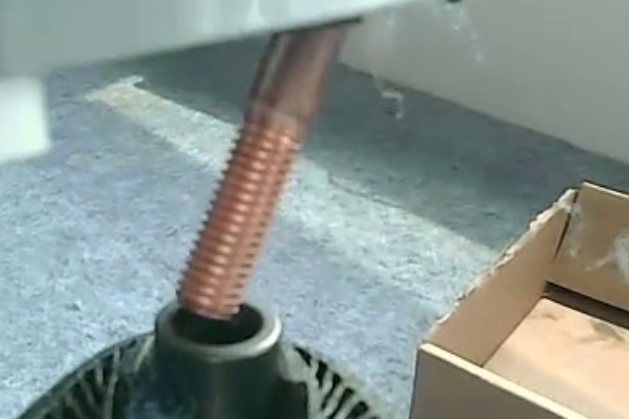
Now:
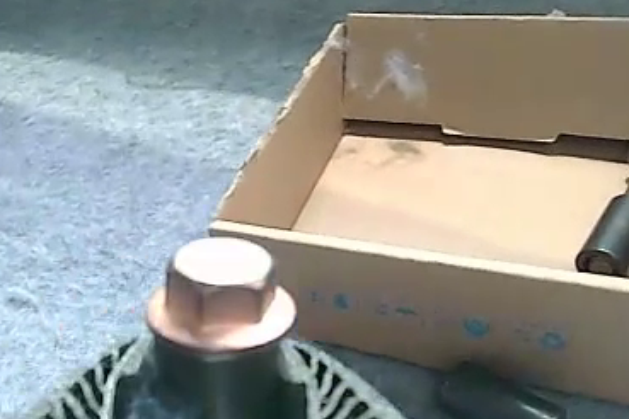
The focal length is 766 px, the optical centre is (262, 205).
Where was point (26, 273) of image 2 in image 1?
hidden
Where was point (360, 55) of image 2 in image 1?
[588, 225]
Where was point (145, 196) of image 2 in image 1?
[329, 294]
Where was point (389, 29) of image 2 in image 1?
[626, 210]
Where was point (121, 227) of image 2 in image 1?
[301, 316]
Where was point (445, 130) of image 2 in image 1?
out of view
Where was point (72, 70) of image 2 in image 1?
hidden
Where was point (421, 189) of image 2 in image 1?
[622, 380]
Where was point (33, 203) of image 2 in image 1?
hidden
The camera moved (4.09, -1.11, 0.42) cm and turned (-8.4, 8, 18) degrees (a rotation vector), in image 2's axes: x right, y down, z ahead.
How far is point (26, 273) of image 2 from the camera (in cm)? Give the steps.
Same point in image 1: hidden, so can't triangulate
Depth: about 34.4 cm
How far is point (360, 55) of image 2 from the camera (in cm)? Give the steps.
Same point in image 1: (588, 225)
Lens distortion: small
Corrected for the turn = (588, 225) rotated by (8.4, -8, -18) degrees = (447, 33)
Disparity in x = 447 - 360 = 87 px
Pixels from centre = 447 - 262 = 185 px
Depth = (focal length * move right - pixels from centre * move ahead) / disparity = (766 * 4.09 - 185 * 0.42) / 87 = (3132.94 - 77.7) / 87 = 3055.24 / 87 = 35.1 cm
